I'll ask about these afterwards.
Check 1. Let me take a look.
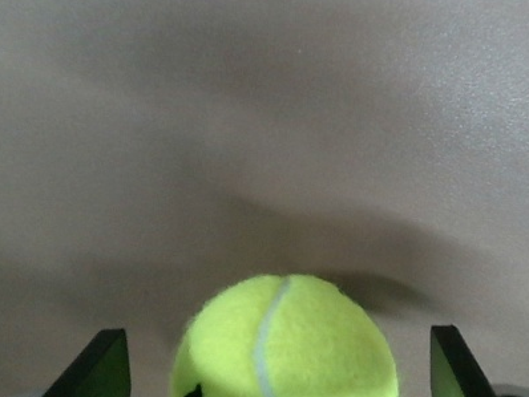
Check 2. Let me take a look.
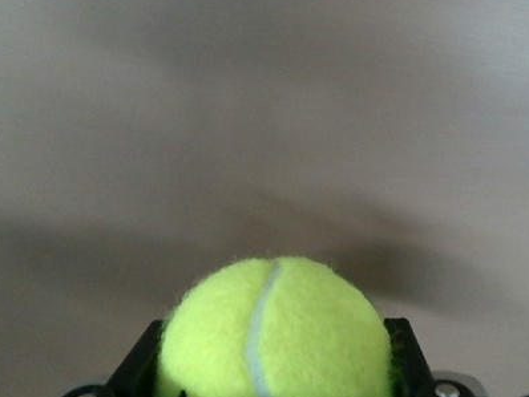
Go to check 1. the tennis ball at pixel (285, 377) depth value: 5.6 in.
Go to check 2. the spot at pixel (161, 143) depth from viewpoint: 7.4 in.
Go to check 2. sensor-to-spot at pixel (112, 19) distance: 6.9 in.
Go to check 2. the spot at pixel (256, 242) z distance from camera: 7.6 in.
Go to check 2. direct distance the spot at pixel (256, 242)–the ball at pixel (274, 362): 2.9 in.
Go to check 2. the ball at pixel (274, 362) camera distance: 4.8 in.
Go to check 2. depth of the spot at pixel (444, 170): 6.6 in.
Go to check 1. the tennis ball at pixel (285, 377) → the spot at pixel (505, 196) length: 3.8 in.
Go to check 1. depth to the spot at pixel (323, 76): 6.7 in.
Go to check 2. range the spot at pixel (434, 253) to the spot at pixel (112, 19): 5.4 in.
